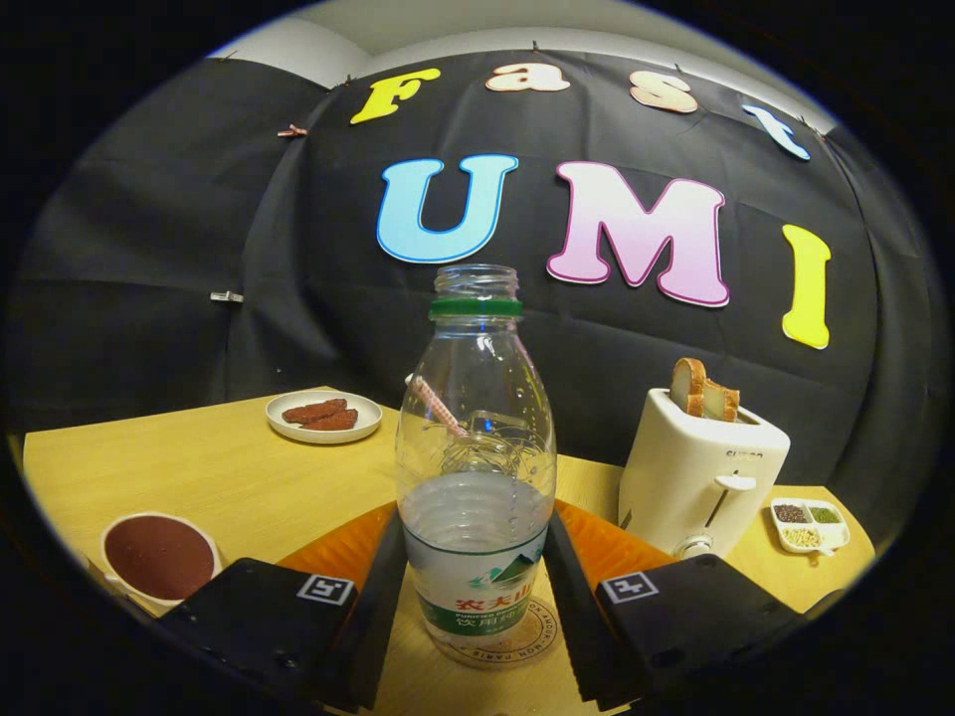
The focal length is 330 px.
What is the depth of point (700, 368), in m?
0.246
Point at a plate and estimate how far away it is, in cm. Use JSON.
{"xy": [298, 399], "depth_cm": 55.8}
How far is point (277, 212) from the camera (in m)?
0.755
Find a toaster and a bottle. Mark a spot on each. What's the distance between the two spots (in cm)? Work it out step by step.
Toaster: at (701, 468), depth: about 18.1 cm
Bottle: at (476, 453), depth: about 9.9 cm
Gap in the image plane: about 16.5 cm
Depth gap = 18.1 - 9.9 = 8.2 cm
Distance = sqrt(gap in the image plane^2 + depth gap^2) = sqrt(16.5^2 + 8.2^2) = 18.4 cm
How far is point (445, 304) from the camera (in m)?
0.105
